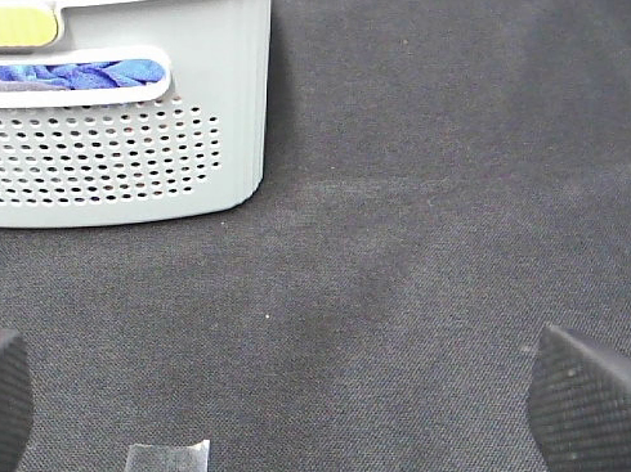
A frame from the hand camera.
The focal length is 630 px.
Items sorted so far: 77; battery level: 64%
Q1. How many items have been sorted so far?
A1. 77 items

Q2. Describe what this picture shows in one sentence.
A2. A light grey plastic basket with blue fabric inside sits on a dark cloth surface, with the gripper's fingers at the lower left and right edges.

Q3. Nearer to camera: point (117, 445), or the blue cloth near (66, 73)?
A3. point (117, 445)

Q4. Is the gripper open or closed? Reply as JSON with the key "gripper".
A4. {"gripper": "open"}

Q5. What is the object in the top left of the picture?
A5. A light grey plastic basket

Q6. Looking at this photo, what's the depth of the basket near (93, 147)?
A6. about 14.5 inches

